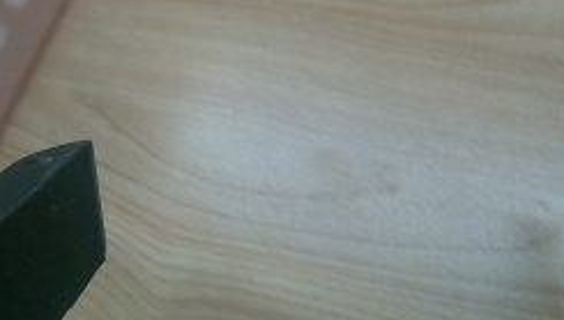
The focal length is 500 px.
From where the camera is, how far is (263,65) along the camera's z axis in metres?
0.147

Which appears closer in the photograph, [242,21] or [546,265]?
[546,265]

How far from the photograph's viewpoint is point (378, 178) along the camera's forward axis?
130mm

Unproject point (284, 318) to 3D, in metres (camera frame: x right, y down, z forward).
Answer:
(0.001, 0.039, 0.125)

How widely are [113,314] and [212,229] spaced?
34 millimetres

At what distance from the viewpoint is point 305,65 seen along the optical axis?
14.4 centimetres

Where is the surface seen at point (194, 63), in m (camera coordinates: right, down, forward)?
(-0.027, -0.030, 0.153)

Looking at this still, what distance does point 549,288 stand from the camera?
4.44 inches

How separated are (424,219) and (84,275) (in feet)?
0.259

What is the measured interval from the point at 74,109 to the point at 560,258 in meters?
0.142

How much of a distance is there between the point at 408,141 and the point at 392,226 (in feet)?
0.075

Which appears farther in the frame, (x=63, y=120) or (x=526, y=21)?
(x=63, y=120)

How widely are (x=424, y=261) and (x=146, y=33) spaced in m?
0.109

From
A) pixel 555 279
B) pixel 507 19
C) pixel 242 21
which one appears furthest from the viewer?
pixel 242 21

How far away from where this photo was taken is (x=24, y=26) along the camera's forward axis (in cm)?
15.6

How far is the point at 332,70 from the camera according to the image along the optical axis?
14.1 centimetres

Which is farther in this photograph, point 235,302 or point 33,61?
point 33,61

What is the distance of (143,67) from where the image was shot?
0.157 m

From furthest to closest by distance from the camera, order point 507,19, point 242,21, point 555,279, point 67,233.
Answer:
point 242,21
point 507,19
point 555,279
point 67,233

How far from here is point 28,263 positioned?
6.9 cm

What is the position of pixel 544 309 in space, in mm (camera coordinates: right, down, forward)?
(59, 34, 112)

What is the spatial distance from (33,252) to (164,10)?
0.111 meters

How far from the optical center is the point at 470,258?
11.9cm
